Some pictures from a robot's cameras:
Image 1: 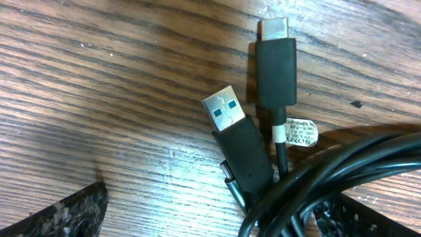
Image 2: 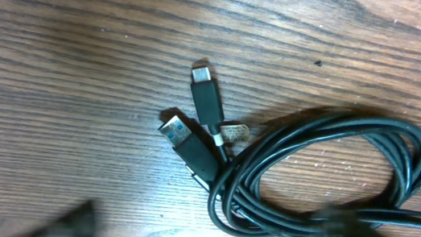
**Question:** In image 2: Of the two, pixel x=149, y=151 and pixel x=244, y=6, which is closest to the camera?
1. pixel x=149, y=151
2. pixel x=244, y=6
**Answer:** 2. pixel x=244, y=6

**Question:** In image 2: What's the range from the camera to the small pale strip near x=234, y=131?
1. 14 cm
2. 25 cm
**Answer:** 1. 14 cm

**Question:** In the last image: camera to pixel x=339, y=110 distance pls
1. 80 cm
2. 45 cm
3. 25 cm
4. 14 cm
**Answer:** 4. 14 cm

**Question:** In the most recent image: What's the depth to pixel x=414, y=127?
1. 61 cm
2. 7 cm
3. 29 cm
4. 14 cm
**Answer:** 4. 14 cm

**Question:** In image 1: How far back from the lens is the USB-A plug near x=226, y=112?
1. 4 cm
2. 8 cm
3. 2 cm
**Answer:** 2. 8 cm

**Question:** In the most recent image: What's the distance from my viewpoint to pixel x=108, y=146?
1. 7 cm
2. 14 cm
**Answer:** 2. 14 cm

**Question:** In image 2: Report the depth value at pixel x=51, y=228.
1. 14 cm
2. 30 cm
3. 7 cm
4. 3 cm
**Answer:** 3. 7 cm

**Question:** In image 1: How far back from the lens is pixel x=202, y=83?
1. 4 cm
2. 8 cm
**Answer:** 2. 8 cm

